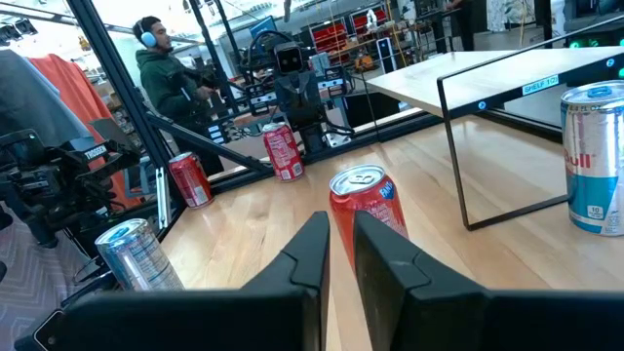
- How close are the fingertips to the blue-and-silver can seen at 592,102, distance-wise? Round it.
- roughly 11in
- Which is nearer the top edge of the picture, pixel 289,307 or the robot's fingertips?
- the robot's fingertips
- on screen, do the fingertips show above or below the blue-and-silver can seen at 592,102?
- below
